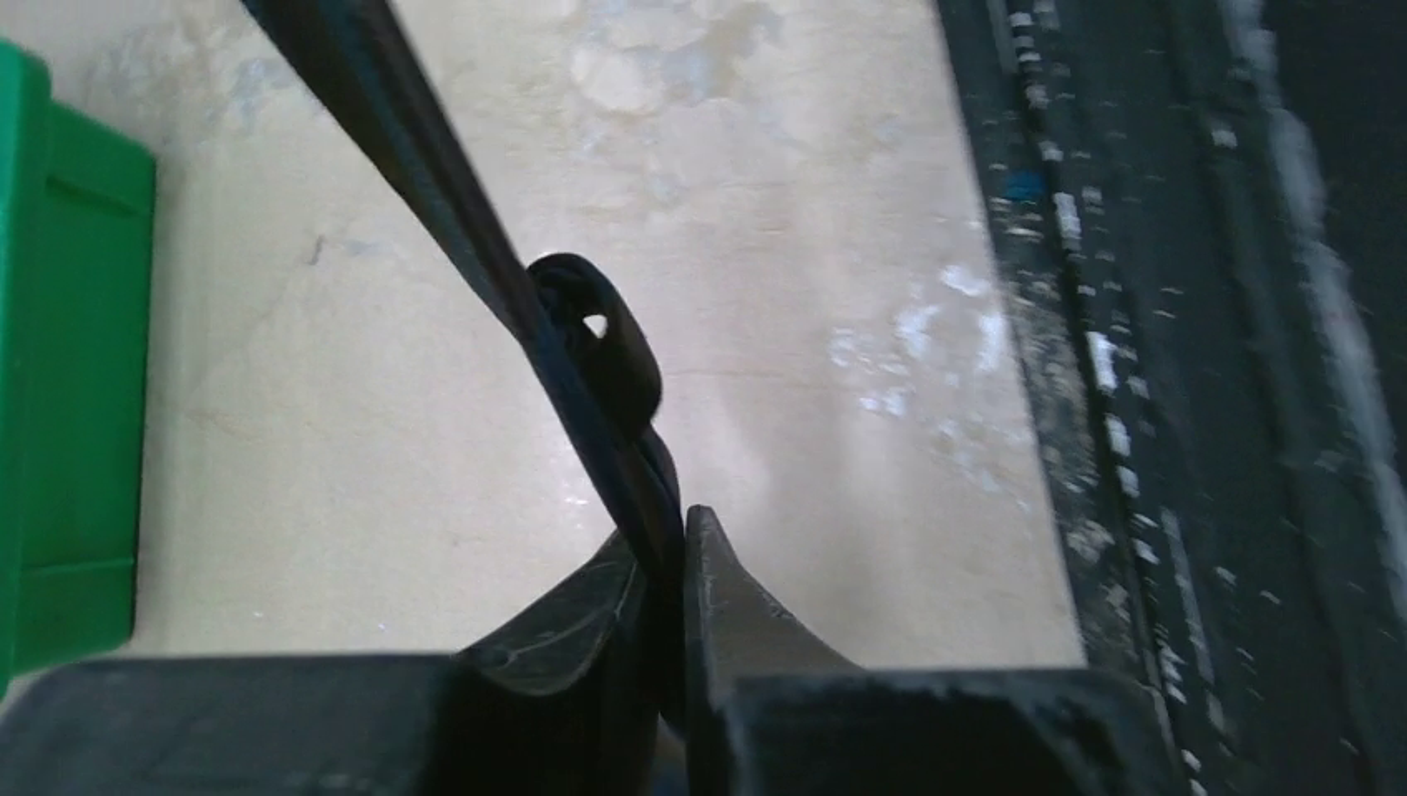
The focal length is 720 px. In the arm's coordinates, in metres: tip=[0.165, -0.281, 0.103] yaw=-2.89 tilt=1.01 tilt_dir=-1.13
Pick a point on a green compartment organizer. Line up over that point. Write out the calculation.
Green compartment organizer: pixel (75, 173)
Where the gripper would land: (771, 514)
Error right in the picture ~ -0.270 m
Error up in the picture ~ 0.131 m
Picture right, in the arm's axes = (cos(yaw), sin(yaw)) = (cos(-2.89), sin(-2.89)) = (-0.969, -0.249)
Picture up, in the arm's axes = (-sin(yaw), cos(yaw)) = (0.249, -0.969)
Move = error right * picture right + error up * picture up = -0.270 * (-0.969, -0.249) + 0.131 * (0.249, -0.969) = (0.294, -0.060) m
New position = tip + move = (0.165, -0.281) + (0.294, -0.060) = (0.459, -0.341) m
Distance to move = sqrt(0.294**2 + (-0.060)**2) = 0.300 m
Lined up before moving (within 0.02 m)? 0.300 >= 0.02, so no
